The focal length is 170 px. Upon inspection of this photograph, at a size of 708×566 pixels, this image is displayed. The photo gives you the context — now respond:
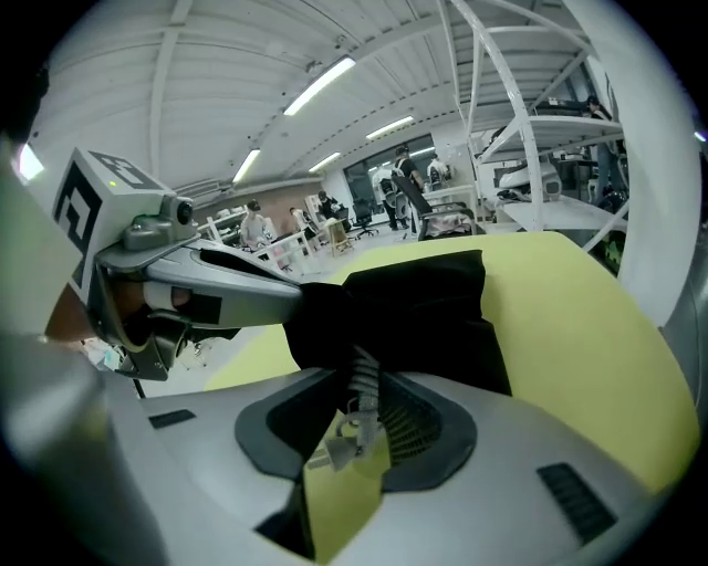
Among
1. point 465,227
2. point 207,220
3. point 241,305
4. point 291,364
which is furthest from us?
point 207,220

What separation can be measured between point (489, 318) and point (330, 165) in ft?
20.520

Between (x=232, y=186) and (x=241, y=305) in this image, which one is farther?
(x=232, y=186)

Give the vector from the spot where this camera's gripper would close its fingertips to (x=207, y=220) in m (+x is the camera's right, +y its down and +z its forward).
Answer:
(-3.387, -1.535, 2.850)

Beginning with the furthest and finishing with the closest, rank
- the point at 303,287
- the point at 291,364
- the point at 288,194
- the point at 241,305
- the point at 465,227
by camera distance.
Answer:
the point at 288,194 > the point at 465,227 > the point at 291,364 > the point at 303,287 > the point at 241,305

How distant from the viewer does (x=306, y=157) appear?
13.546ft

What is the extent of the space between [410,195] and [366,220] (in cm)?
393.1

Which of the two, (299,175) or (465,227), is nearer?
(465,227)

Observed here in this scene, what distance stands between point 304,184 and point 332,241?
10.621 ft

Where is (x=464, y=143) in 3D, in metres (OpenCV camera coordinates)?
(2.928, -3.848, 3.243)

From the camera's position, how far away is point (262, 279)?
100 millimetres

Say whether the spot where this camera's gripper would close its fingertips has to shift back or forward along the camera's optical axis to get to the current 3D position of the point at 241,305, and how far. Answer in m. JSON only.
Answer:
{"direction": "back", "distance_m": 0.023}

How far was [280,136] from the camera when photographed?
8.610ft

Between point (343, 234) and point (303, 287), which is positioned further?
point (343, 234)

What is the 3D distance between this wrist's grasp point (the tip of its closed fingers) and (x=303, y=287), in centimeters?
6.2

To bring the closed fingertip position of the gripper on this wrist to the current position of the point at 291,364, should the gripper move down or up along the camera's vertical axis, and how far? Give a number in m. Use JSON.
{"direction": "down", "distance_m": 0.068}

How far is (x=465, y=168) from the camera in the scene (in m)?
3.567

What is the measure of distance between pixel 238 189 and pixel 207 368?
4376 mm

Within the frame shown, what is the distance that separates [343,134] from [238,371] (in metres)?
5.173

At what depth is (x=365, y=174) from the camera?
4822 millimetres

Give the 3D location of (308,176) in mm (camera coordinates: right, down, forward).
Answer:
(-1586, -3631, 4904)

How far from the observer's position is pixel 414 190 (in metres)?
1.241

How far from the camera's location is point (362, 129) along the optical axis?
3444 millimetres

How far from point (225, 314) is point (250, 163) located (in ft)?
13.068

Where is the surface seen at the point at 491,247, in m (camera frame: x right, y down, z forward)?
(0.317, -0.089, 0.324)

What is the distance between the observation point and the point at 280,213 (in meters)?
4.629

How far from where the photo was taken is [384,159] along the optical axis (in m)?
4.510
